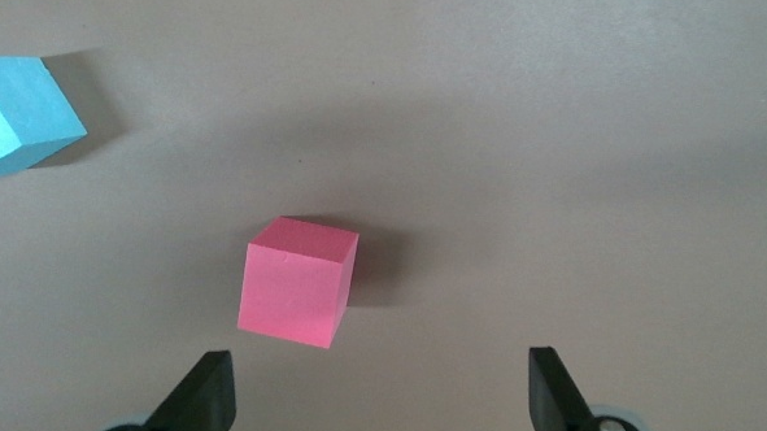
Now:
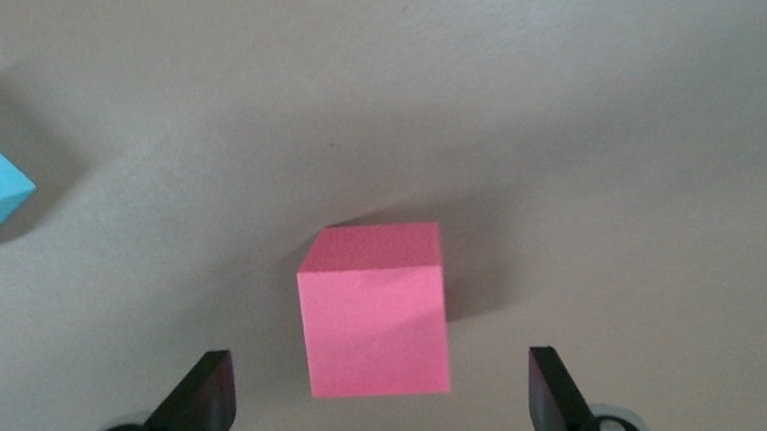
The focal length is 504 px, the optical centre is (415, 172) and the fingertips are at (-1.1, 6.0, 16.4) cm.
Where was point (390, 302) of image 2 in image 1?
[304, 279]
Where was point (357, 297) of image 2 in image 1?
[283, 270]
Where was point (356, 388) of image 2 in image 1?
[267, 329]
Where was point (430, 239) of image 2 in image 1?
[347, 243]
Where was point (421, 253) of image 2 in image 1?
[335, 252]
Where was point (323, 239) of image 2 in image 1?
[275, 224]
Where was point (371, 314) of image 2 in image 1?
[289, 283]
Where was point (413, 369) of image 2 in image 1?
[308, 327]
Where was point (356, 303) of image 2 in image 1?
[281, 273]
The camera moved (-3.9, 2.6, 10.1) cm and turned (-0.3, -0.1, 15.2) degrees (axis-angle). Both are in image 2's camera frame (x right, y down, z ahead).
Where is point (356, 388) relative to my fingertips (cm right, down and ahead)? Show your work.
In image 1: (267, 329)
Lens distortion: small
With the camera's turn undone = (267, 329) rotated by (0.3, 0.1, -15.2) degrees = (314, 359)
Parallax in x = 314 - 356 = -42 px
Pixels from centre = 314 - 415 = -101 px
Depth = (focal length * move right - pixels from centre * move ahead) / parallax = (504 * (-3.9) - (-101) * 10.1) / (-42) = (-1965.6 - (-1020.1)) / (-42) = -945.5 / (-42) = 22.5 cm
Right of the camera = (x - centre x) * depth / focal length = (356 - 415) * 22.5 / 504 = -2.6 cm
Down from the camera = (y - centre y) * depth / focal length = (388 - 172) * 22.5 / 504 = 9.6 cm
Offset = (right, down, depth) - fingertips = (-2.6, 9.6, 22.5) - (-1.1, 6.0, 16.4) = (-1.5, 3.6, 6.1) cm
If I closed now, would that point be between the fingertips? no
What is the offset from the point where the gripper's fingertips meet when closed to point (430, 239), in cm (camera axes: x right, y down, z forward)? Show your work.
In image 1: (347, 243)
Lens distortion: small
With the camera's turn undone = (347, 243) rotated by (0.3, 0.1, -15.2) degrees = (369, 256)
Parallax in x = 369 - 430 = -61 px
Pixels from centre = 369 - 415 = -46 px
Depth = (focal length * move right - pixels from centre * move ahead) / parallax = (504 * (-3.9) - (-46) * 10.1) / (-61) = (-1965.6 - (-464.6)) / (-61) = -1501 / (-61) = 24.6 cm
Right of the camera = (x - centre x) * depth / focal length = (430 - 415) * 24.6 / 504 = 0.7 cm
Down from the camera = (y - centre y) * depth / focal length = (239 - 172) * 24.6 / 504 = 3.3 cm
Offset = (right, down, depth) - fingertips = (0.7, 3.3, 24.6) - (-1.1, 6.0, 16.4) = (1.8, -2.7, 8.2) cm
If I closed now, would that point be between the fingertips? no
